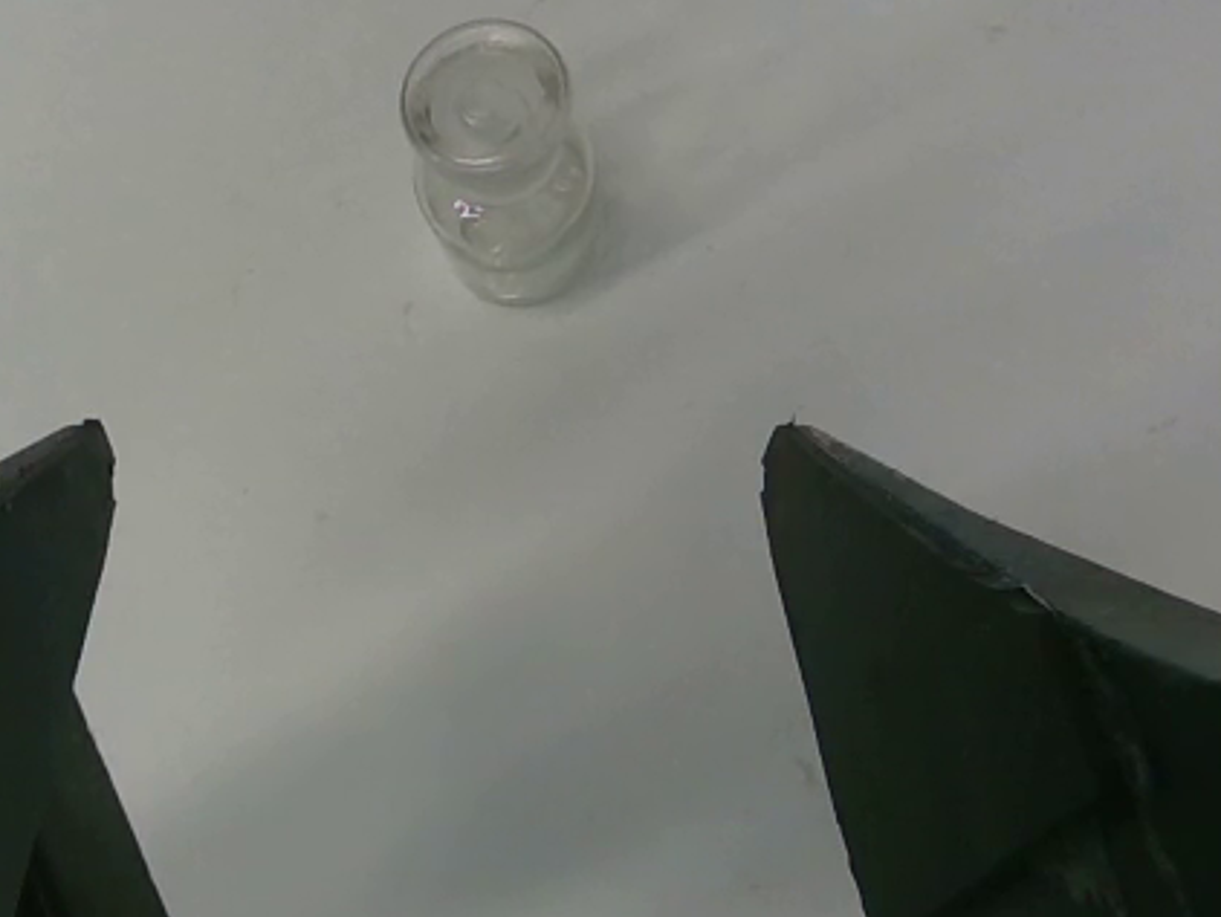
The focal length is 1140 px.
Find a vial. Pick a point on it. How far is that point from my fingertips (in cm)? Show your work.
Where the fingertips would meet: at (435, 450), depth ~ 14.9 cm
Vial: at (504, 154), depth ~ 24.9 cm
Forward = object depth - fingertip depth = 24.9 - 14.9 = 10.0 cm
Right of the fingertips ~ 1.4 cm
Down from the fingertips ~ -5.4 cm
Straight-line distance = sqrt(forward**2 + right**2 + down**2) = sqrt(10.0**2 + 1.4**2 + (-5.4)**2) = 11.5 cm
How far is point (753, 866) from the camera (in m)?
0.278
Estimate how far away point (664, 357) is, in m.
0.317
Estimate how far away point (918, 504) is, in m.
0.110
